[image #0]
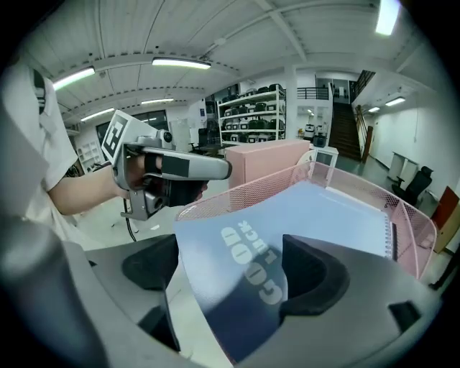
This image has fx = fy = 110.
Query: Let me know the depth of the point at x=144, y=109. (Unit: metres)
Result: 3.77 meters.
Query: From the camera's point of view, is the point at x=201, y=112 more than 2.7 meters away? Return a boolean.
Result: True
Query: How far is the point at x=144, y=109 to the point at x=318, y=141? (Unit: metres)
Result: 6.63 meters.
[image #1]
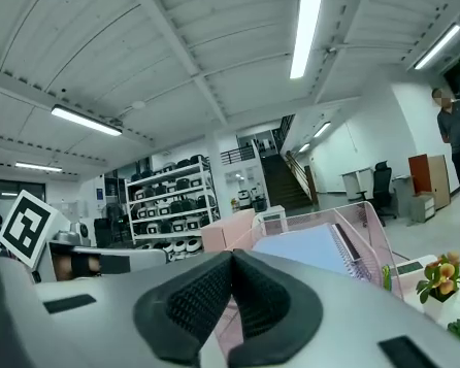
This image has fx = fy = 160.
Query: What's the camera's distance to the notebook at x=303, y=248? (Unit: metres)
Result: 0.30 meters.
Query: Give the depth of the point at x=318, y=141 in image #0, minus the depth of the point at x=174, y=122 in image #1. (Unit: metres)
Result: -1.37 meters.
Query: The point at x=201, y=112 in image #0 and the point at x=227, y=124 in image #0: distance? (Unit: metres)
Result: 3.63 meters.
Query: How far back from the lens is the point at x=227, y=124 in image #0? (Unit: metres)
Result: 3.48 meters.
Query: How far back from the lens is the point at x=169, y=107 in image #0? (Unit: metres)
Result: 4.61 meters.
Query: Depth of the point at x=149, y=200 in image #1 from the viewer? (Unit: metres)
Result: 3.36 meters.
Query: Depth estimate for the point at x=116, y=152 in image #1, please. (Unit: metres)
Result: 3.67 meters.
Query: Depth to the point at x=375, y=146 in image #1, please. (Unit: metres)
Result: 2.63 meters.
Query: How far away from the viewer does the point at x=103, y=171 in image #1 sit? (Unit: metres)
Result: 4.33 meters.
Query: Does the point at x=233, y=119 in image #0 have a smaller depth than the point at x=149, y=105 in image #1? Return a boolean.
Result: False
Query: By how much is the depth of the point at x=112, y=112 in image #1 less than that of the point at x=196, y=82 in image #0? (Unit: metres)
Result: 0.82 meters.
